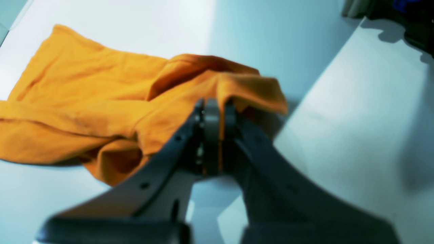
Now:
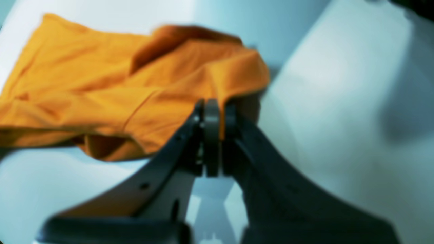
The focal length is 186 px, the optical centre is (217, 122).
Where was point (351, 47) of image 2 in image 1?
[366, 87]
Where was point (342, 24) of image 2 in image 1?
[357, 63]
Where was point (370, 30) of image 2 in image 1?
[385, 72]
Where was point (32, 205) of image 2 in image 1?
[33, 227]
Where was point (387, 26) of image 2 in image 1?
[401, 69]
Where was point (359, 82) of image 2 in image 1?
[375, 123]
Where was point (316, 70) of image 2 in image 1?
[331, 108]
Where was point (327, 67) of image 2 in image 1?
[343, 105]
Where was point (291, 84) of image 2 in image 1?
[306, 120]
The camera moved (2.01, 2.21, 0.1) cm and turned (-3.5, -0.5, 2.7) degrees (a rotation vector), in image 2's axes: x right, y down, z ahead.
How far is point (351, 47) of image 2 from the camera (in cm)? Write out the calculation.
Match in image 1: (366, 87)
Lens distortion: small
Corrected for the turn = (366, 87) rotated by (3.5, 0.5, -2.7) degrees = (369, 68)
Disparity in y = 68 − 47 = 21 px
Pixels from centre = 68 − 122 = -54 px
Depth = (focal length × move down − pixels from centre × move ahead) / disparity = (186 × 2.21 − (-54) × 0.1) / 21 = (411.06 − (-5.4)) / 21 = 416.46 / 21 = 19.8 cm
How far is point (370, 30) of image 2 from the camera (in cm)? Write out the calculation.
Match in image 1: (385, 72)
Lens distortion: small
Corrected for the turn = (385, 72) rotated by (3.5, 0.5, -2.7) degrees = (388, 51)
Disparity in y = 51 − 30 = 21 px
Pixels from centre = 51 − 122 = -71 px
Depth = (focal length × move down − pixels from centre × move ahead) / disparity = (186 × 2.21 − (-71) × 0.1) / 21 = (411.06 − (-7.1)) / 21 = 418.16 / 21 = 19.9 cm
